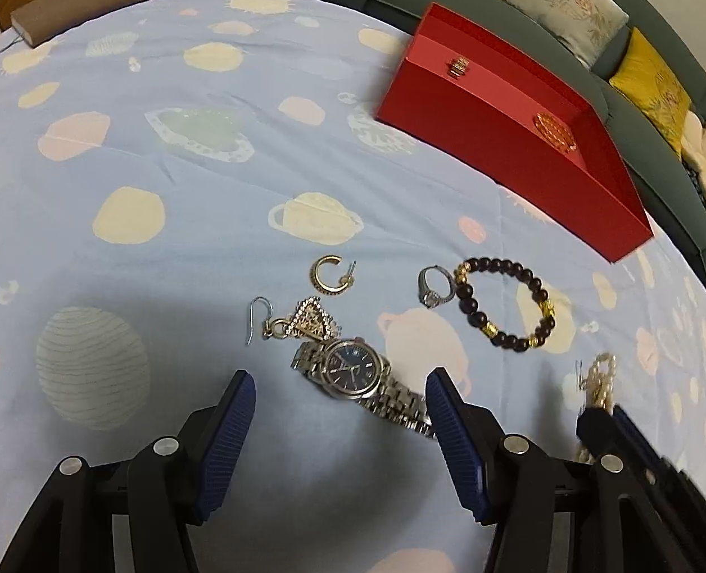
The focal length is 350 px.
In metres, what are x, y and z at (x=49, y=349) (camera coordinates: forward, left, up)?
(0.093, 0.114, -0.024)

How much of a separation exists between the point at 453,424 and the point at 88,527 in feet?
0.317

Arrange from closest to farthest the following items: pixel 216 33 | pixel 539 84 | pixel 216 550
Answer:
1. pixel 216 550
2. pixel 216 33
3. pixel 539 84

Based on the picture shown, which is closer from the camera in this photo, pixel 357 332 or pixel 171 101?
pixel 357 332

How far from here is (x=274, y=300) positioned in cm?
13.5

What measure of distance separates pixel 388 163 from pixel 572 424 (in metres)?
0.184

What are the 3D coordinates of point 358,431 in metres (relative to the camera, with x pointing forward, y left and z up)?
(0.123, -0.002, -0.054)

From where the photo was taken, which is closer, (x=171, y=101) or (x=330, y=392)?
(x=330, y=392)

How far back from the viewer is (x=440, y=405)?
4.03 inches

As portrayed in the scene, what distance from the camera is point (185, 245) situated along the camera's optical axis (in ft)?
0.431

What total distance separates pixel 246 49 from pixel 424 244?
0.198 metres

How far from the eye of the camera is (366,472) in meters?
0.117

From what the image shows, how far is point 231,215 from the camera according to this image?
0.145 m

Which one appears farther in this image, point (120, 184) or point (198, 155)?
point (198, 155)

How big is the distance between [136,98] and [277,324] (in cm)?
16.5

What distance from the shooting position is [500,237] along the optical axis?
197mm

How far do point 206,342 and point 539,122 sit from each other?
1.216 ft

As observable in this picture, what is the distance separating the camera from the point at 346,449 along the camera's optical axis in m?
0.119

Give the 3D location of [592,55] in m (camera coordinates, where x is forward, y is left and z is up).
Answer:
(0.779, -0.827, 0.791)

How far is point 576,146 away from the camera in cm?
33.2

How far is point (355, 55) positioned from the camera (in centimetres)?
24.6

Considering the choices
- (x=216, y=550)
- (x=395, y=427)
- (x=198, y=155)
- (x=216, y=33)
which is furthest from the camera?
(x=216, y=33)

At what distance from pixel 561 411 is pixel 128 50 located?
0.375 m
